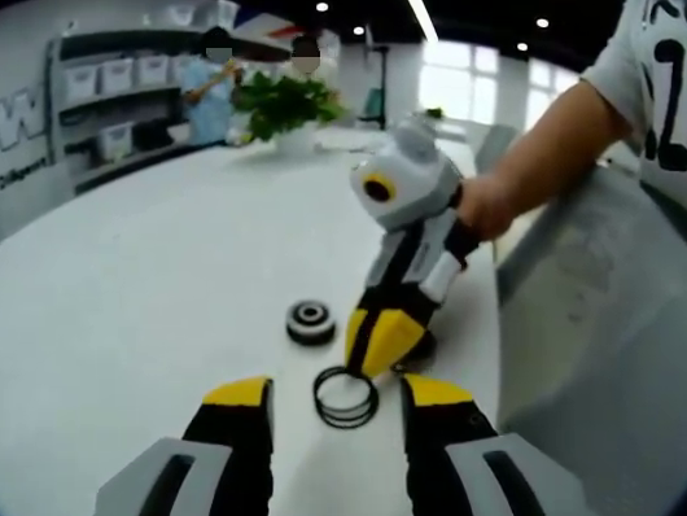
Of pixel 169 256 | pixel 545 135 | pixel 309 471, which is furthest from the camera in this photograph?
pixel 169 256

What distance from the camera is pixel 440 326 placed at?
24.7 cm

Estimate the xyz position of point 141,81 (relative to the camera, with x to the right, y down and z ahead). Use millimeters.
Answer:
(-1507, -1331, 1338)

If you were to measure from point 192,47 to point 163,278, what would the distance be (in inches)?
113.93

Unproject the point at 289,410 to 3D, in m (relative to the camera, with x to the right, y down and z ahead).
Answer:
(-0.036, 0.106, 0.169)

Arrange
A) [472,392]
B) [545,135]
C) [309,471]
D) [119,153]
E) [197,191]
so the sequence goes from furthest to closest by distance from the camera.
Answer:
[119,153] → [197,191] → [545,135] → [472,392] → [309,471]

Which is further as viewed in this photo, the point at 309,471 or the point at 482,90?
the point at 482,90

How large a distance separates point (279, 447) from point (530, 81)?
18.279 feet

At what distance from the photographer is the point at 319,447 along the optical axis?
0.15 metres

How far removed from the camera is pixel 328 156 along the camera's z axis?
92.4 cm

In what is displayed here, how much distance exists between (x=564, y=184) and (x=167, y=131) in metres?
2.69

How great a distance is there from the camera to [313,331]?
0.21m

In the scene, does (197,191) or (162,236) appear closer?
(162,236)

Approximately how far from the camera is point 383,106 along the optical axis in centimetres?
190.2

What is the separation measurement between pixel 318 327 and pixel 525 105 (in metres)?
5.32

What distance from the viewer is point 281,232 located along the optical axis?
40.1 centimetres

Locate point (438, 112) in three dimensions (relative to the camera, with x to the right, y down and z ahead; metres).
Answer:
(1.452, -2.174, 3.566)

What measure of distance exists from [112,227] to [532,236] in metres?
0.71

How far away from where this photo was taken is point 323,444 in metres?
0.15

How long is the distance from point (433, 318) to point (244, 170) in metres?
0.69

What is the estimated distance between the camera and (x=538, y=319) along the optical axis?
244 mm

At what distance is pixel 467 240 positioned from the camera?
19.6 cm

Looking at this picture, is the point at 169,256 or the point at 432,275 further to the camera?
the point at 169,256
